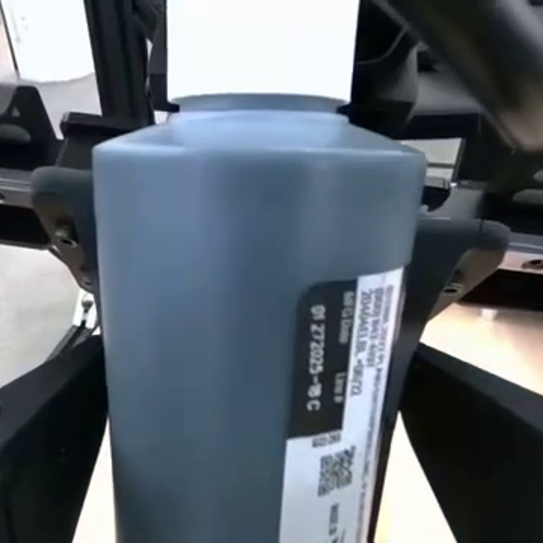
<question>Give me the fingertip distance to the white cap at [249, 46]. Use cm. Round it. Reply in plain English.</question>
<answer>From the fingertips, the distance to the white cap at [249, 46] comes to 6cm.</answer>
